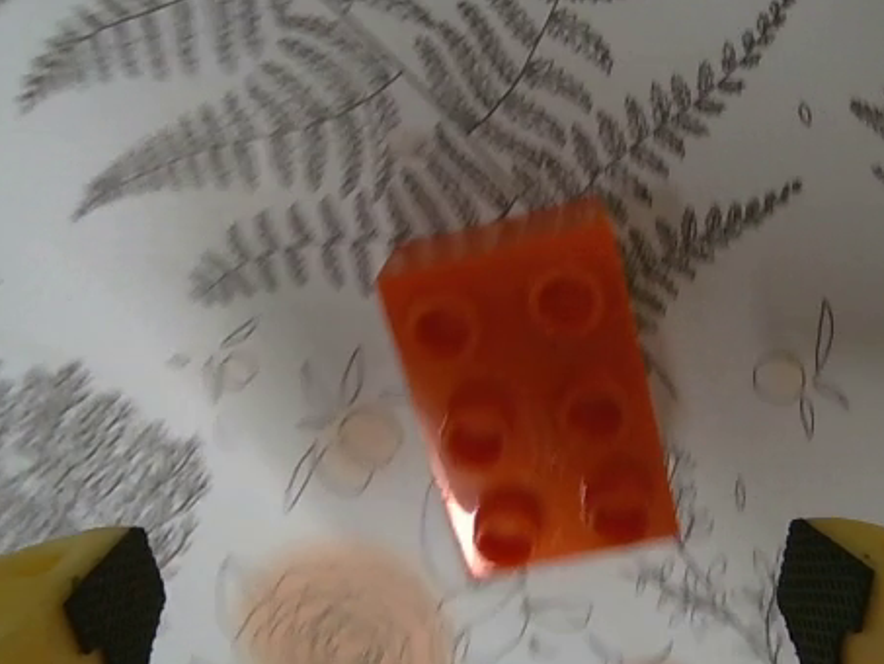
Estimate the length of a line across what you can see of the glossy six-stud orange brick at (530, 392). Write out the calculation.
Actual size ≈ 3.1 cm
Edge pixels: (421, 420), (643, 365)
Size in the image = √((643 - 421)² + (420 - 365)²) = 229 px
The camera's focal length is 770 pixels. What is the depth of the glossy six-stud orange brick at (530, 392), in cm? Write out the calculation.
Distance = focal length · actual size / size in the image = 770 · 3.1 / 229 = 10.4 cm
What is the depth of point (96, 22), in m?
0.11
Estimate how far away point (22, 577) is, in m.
0.08
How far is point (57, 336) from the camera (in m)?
0.13
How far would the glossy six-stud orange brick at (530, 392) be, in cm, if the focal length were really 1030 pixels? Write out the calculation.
Distance = focal length · actual size / size in the image = 1030 · 3.1 / 229 = 13.9 cm
